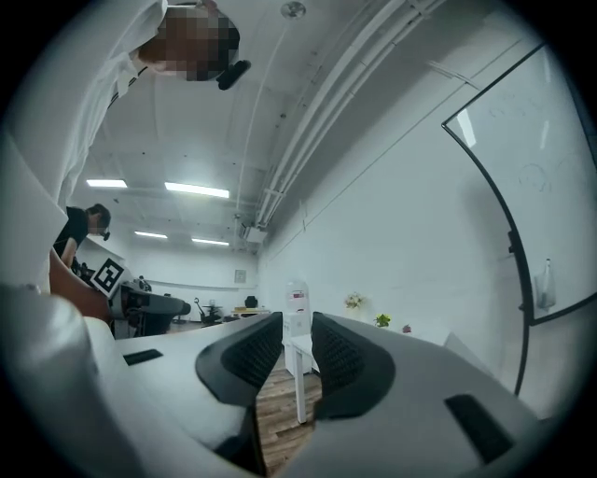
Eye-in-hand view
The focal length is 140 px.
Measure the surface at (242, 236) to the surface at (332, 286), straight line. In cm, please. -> about 380 cm
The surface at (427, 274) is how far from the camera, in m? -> about 0.69 m
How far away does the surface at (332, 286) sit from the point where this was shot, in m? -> about 1.51 m
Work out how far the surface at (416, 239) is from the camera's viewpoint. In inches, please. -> about 31 in
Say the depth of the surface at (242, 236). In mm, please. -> about 4460 mm
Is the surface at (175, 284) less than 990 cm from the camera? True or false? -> true
